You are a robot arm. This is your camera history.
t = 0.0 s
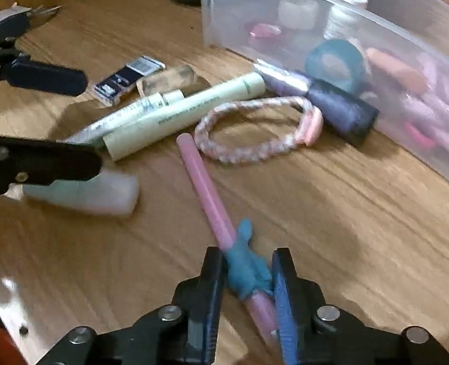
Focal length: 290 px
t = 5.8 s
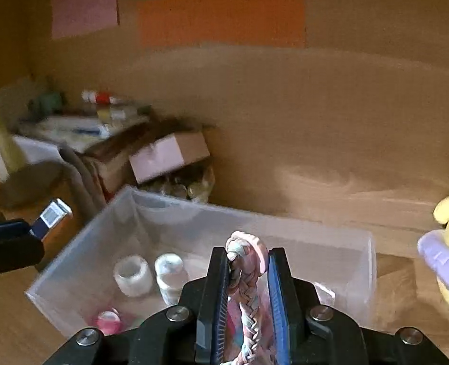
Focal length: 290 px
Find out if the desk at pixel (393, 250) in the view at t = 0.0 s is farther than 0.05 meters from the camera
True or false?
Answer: True
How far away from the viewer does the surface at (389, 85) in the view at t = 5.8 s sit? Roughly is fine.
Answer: 0.26 meters
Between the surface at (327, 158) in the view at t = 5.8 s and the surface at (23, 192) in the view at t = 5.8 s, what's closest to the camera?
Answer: The surface at (23, 192) in the view at t = 5.8 s
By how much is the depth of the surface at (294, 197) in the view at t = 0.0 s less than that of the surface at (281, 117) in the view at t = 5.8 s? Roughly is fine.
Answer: 0.17 meters
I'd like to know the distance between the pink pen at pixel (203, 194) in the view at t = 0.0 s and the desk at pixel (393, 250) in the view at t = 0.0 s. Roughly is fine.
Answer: 0.10 meters
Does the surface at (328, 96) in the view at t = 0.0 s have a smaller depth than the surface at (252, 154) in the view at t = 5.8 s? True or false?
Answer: True
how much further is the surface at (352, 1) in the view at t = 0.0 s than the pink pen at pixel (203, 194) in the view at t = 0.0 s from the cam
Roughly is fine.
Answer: 0.05 meters
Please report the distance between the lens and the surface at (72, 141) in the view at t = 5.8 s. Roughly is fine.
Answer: 0.29 meters
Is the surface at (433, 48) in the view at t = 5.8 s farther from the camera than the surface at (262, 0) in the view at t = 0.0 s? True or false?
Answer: True
